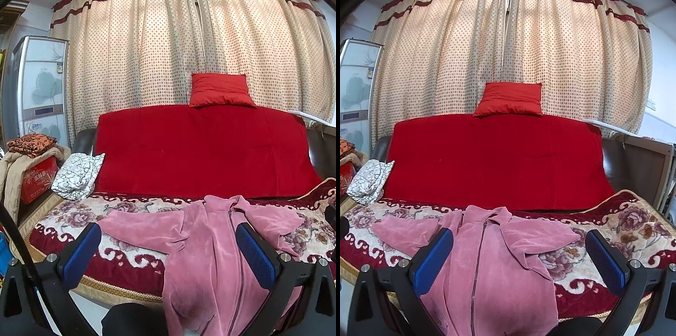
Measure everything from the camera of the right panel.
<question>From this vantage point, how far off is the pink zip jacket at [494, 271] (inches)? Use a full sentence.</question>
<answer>The distance from the camera to the pink zip jacket at [494, 271] is 12.8 in.</answer>
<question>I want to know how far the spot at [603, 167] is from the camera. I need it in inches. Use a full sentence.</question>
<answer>The estimated depth of the spot at [603, 167] from the camera is 32.4 in.</answer>
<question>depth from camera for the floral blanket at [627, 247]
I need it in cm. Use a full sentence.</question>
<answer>Along the camera's viewing axis, the floral blanket at [627, 247] is 39.4 cm out.</answer>
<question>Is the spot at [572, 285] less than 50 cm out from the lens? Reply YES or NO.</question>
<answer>YES</answer>
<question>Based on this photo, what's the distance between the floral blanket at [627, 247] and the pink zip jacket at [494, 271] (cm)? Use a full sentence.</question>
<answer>Measured in 3D, the distance from the floral blanket at [627, 247] to the pink zip jacket at [494, 271] is 46.8 cm.</answer>
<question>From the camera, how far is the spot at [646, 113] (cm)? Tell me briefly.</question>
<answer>The depth of the spot at [646, 113] is 98.9 cm.</answer>
